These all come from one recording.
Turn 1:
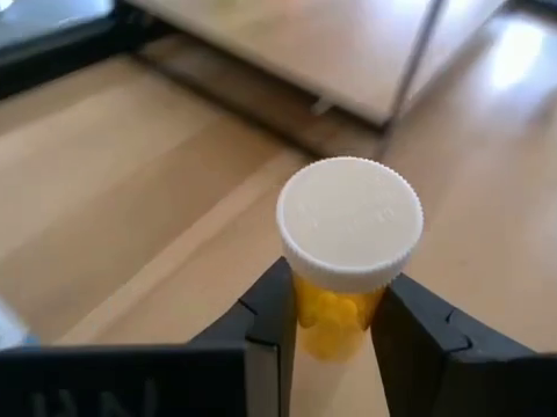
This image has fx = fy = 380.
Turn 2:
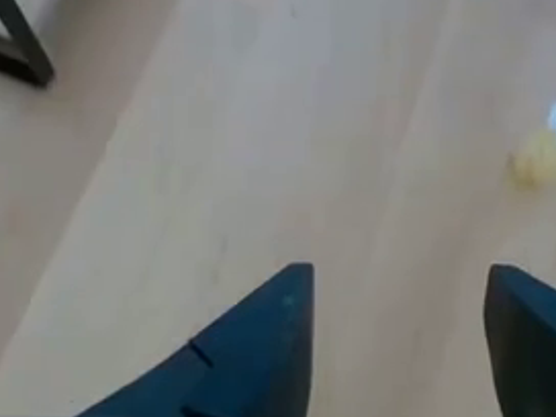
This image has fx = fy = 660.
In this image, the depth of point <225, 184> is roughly 0.336 m.
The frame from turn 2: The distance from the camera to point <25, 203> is 0.327 m.
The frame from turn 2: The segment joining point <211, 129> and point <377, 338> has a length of 0.134 m.
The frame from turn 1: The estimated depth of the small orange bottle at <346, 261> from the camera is 0.065 m.
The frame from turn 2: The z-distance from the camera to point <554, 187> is 0.348 m.
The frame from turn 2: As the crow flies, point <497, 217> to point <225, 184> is 0.143 m.
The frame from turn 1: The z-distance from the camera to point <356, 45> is 0.243 m.
